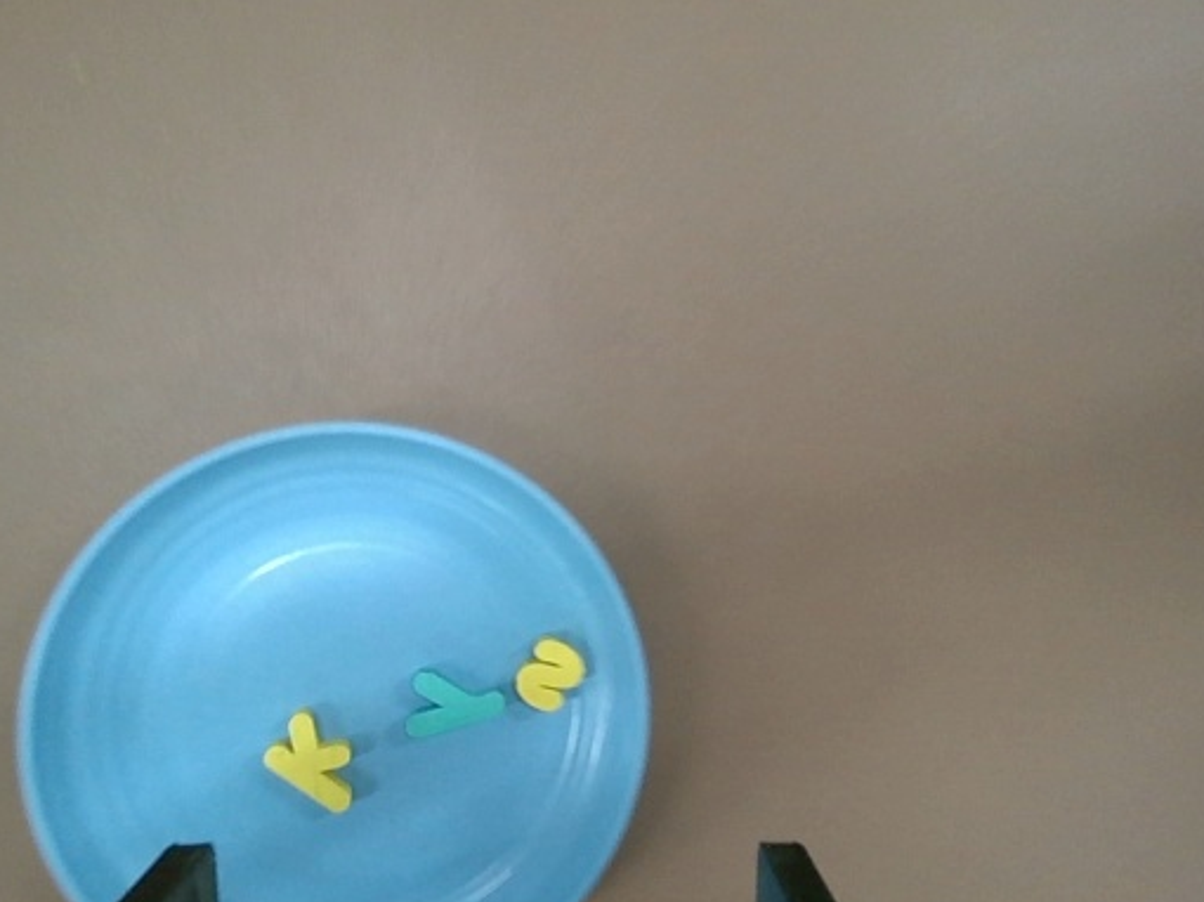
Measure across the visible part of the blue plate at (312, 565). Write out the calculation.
True size ≈ 19.8 cm
Opposite edges: (90, 544), (584, 896)
Size in pixels = √((584 − 90)² + (896 − 544)²) = 607 px
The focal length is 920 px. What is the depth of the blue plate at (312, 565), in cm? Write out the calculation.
Depth = focal length × true size ÷ size in pixels = 920 × 19.8 ÷ 607 = 30.0 cm
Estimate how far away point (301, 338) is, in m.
0.309
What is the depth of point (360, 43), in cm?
30.7
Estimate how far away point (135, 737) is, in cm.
29.5
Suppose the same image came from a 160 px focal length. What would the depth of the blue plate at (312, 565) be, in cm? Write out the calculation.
Depth = focal length × true size ÷ size in pixels = 160 × 19.8 ÷ 607 = 5.2 cm
